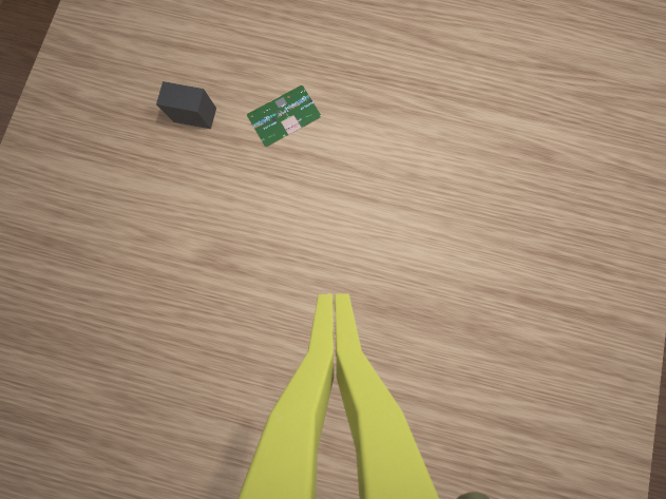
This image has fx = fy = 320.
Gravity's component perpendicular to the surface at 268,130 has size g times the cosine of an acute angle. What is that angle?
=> 0 degrees.
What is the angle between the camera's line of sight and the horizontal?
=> 83 degrees.
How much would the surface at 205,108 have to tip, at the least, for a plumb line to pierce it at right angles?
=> 90 degrees.
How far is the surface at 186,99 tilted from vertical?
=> 90 degrees.
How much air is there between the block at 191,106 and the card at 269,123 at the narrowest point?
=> 0.042 m.
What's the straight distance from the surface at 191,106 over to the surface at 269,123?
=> 0.095 m.
